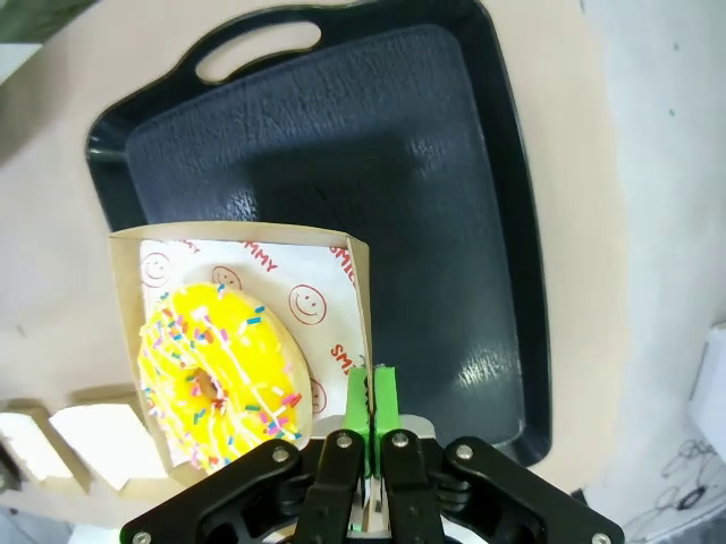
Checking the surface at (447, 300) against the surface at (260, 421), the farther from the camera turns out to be the surface at (447, 300).
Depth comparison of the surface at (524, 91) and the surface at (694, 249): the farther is the surface at (694, 249).
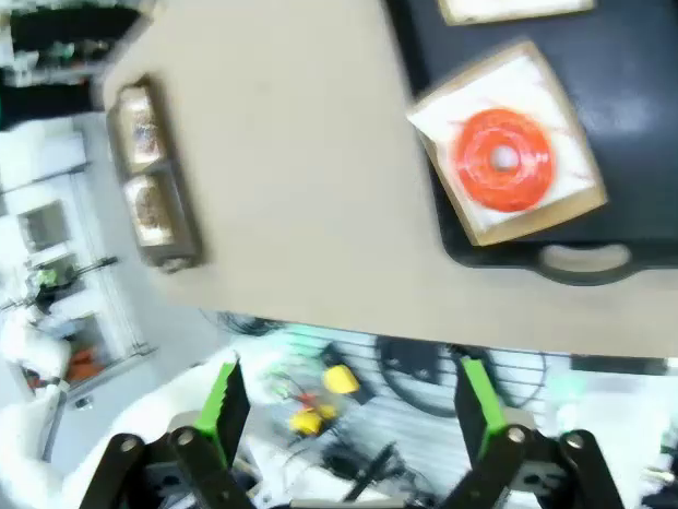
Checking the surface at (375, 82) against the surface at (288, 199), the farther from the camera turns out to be the surface at (288, 199).
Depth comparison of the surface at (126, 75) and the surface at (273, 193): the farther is the surface at (126, 75).
